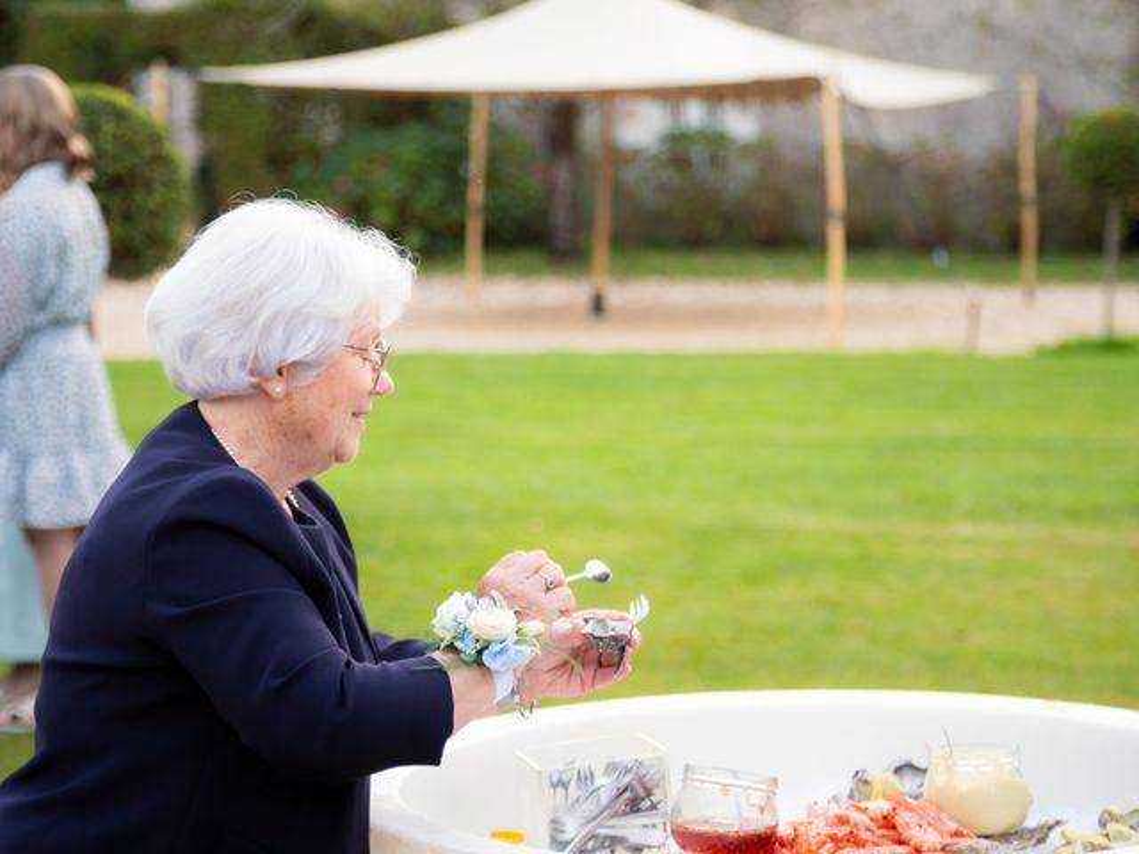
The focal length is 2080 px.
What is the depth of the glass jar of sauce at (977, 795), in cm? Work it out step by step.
Opposite edges: (923, 791), (1030, 791)
Real size ≈ 17.0 cm
Apparent size = 1030 − 923 = 107 px
Depth = focal length × real size / apparent size = 2080 × 17.0 / 107 = 330.5 cm
